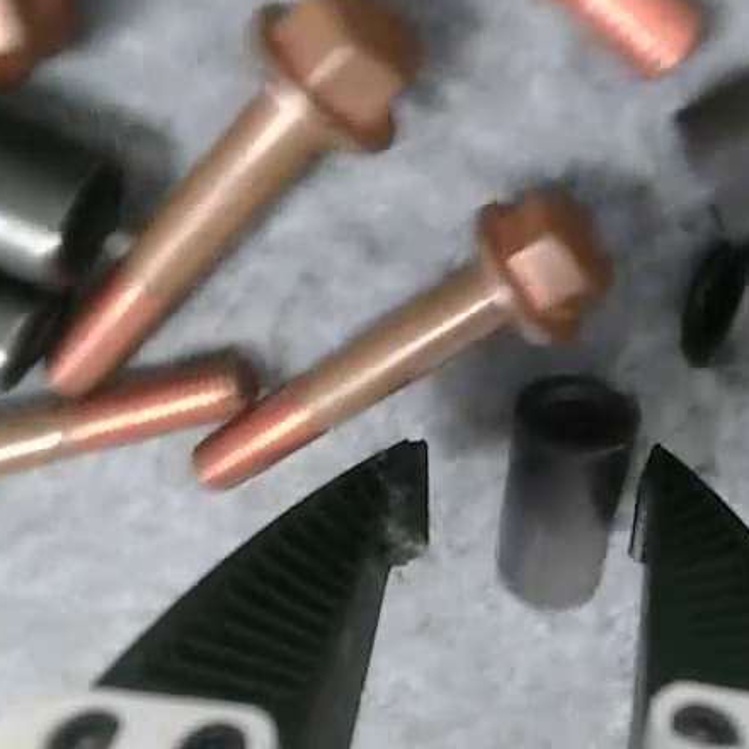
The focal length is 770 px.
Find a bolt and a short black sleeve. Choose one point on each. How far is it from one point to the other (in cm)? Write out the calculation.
Bolt: at (436, 332), depth ≈ 10.4 cm
Short black sleeve: at (564, 485), depth ≈ 11.2 cm
Gap in the image plane ≈ 2.9 cm
Depth gap = 11.2 - 10.4 = 0.8 cm
Total distance = sqrt(gap in the image plane^2 + depth gap^2) = sqrt(2.9^2 + 0.8^2) = 3.0 cm
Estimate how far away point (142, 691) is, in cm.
8.0
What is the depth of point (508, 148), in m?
0.10
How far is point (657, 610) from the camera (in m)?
0.09
